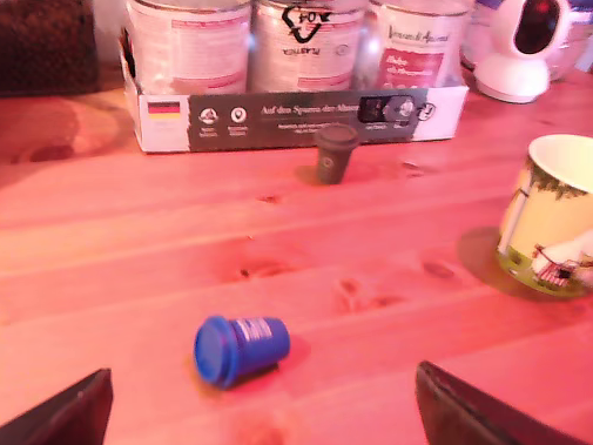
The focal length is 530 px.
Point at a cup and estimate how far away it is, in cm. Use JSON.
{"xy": [556, 242], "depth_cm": 33.2}
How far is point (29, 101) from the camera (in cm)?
53.1
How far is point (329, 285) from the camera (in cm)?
34.4
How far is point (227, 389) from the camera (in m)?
0.275
